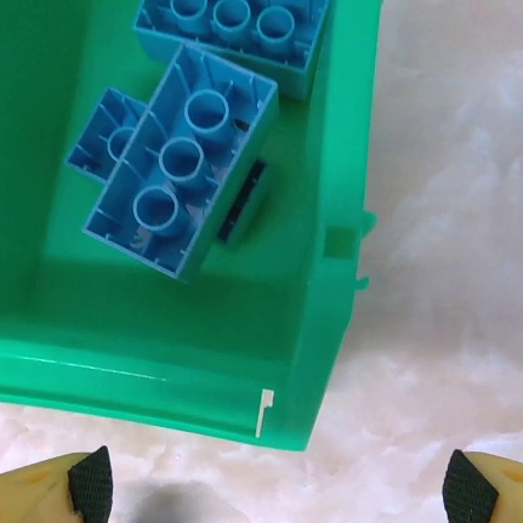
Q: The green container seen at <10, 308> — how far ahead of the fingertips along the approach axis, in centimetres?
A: 8.3
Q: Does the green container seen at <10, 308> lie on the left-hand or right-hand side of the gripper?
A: left
